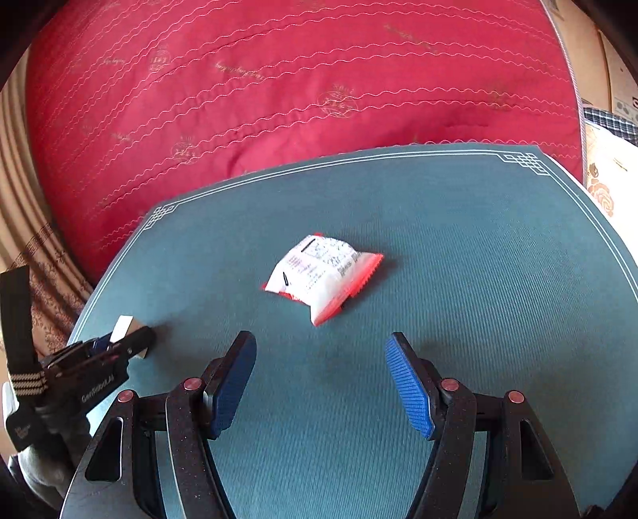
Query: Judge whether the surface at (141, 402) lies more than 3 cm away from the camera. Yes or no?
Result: yes
